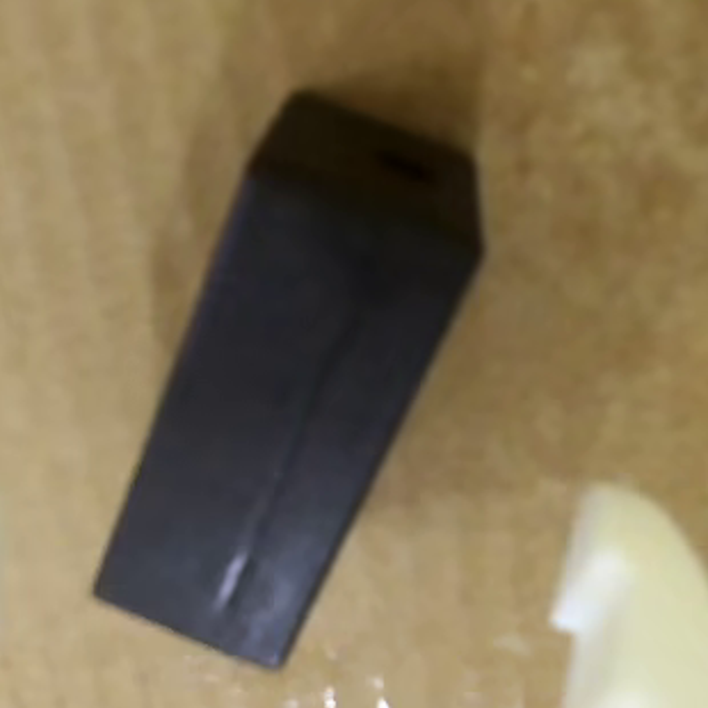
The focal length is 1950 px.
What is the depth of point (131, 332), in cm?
14.1
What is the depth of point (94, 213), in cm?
13.7
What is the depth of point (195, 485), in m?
0.126
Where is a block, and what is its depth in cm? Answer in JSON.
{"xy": [295, 373], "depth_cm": 12.2}
